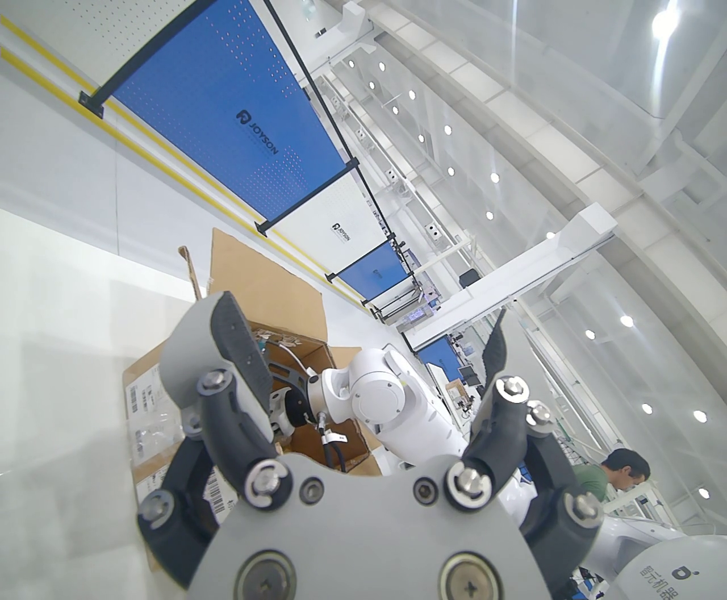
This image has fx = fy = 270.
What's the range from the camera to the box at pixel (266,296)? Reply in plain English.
I'd estimate 0.44 m.
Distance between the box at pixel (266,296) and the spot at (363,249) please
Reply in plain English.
Best guess: 3.14 m.
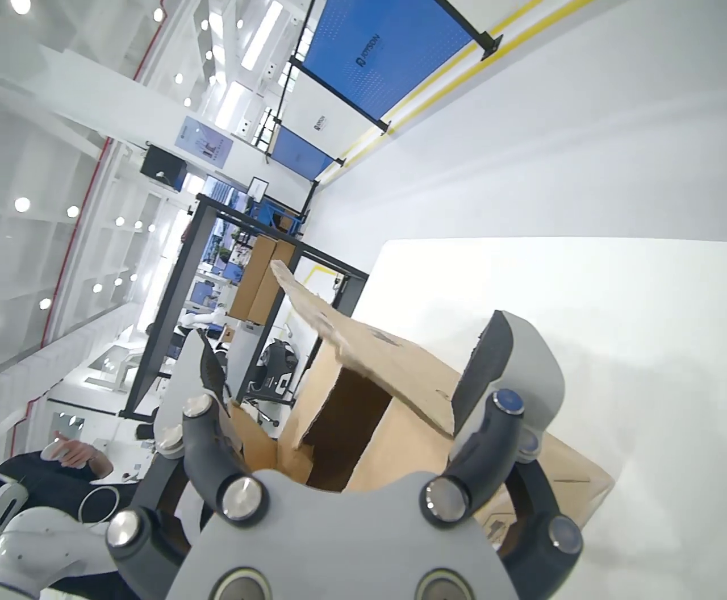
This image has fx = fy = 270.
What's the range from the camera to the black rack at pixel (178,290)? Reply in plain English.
I'd estimate 0.86 m.
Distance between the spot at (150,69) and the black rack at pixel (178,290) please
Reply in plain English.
Best guess: 4.34 m.
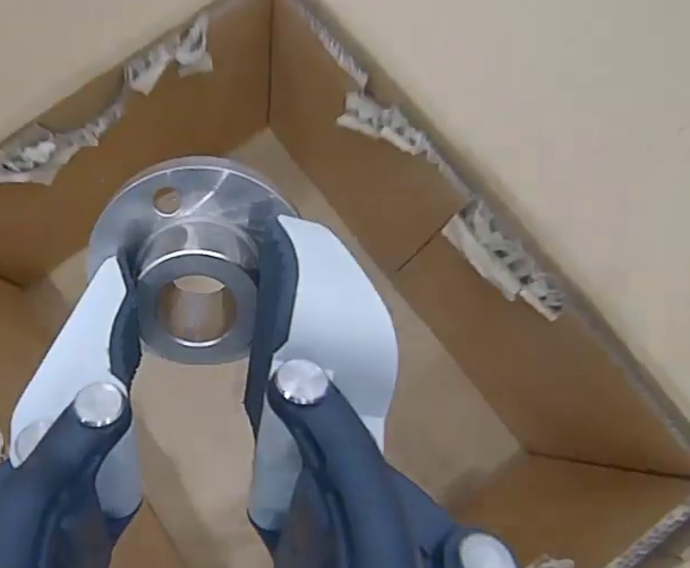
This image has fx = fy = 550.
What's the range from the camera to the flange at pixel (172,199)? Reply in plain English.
I'd estimate 0.12 m.
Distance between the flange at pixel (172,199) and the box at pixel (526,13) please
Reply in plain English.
Best guess: 0.21 m.
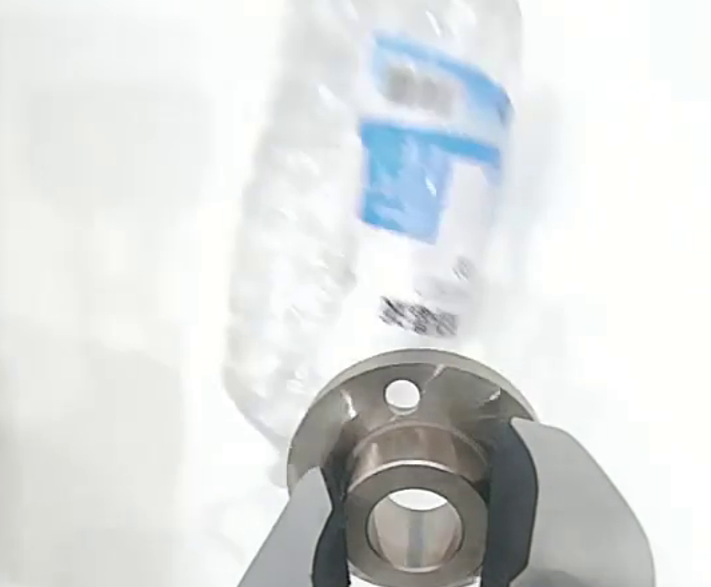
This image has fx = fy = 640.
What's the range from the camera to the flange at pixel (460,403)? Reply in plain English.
I'd estimate 0.12 m.
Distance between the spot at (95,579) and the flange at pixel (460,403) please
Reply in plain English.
Best guess: 0.23 m.
